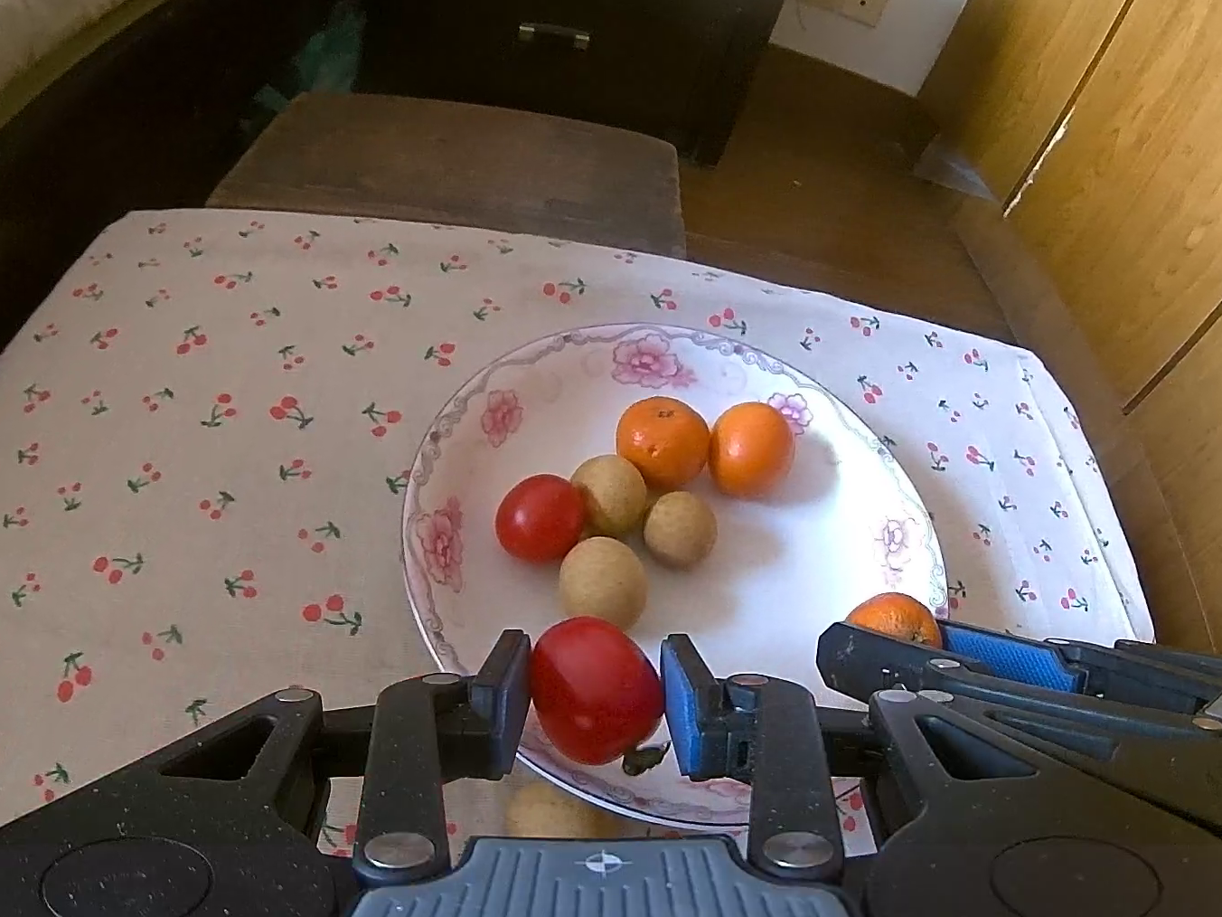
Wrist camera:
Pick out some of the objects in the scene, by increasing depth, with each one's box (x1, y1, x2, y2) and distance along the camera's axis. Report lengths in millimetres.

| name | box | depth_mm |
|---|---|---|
| orange citrus fruit | [846, 592, 943, 648] | 175 |
| light brown round fruit | [559, 536, 648, 630] | 199 |
| light brown round fruit | [570, 454, 647, 537] | 217 |
| light brown round fruit | [644, 491, 718, 569] | 218 |
| orange citrus fruit | [616, 396, 710, 491] | 228 |
| orange citrus fruit | [709, 402, 794, 497] | 235 |
| white floral plate | [403, 325, 946, 830] | 247 |
| brown wooden stool | [207, 92, 685, 258] | 361 |

